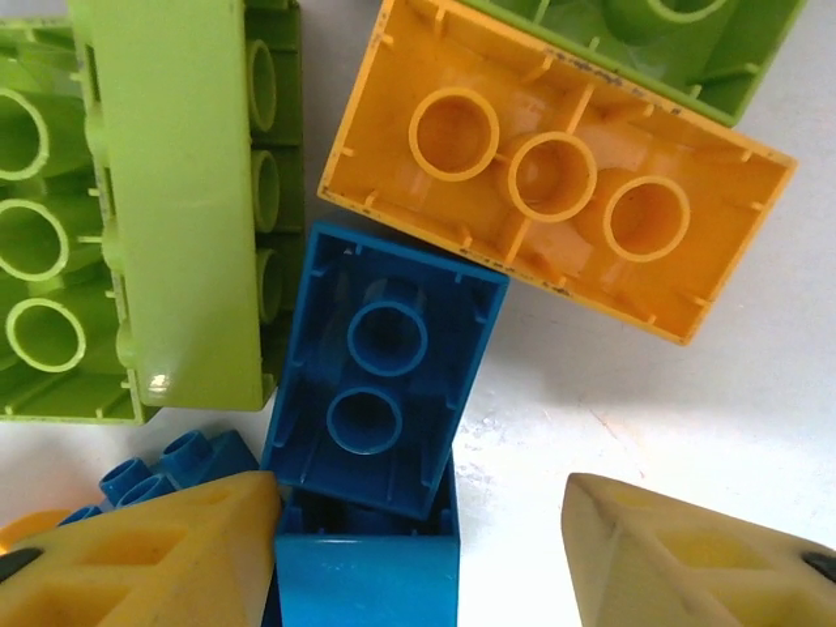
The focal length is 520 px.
Which horizontal direction does the blue brick at column 393, row 323 take toward the green lego at column 700, row 52 in this image, right or left?
right
Is the blue brick at column 393, row 323 thinner than 4.5 cm across? Yes or no?
Yes
To land on the green lego at column 700, row 52, should the blue brick at column 393, row 323 move up or down on screen?
up
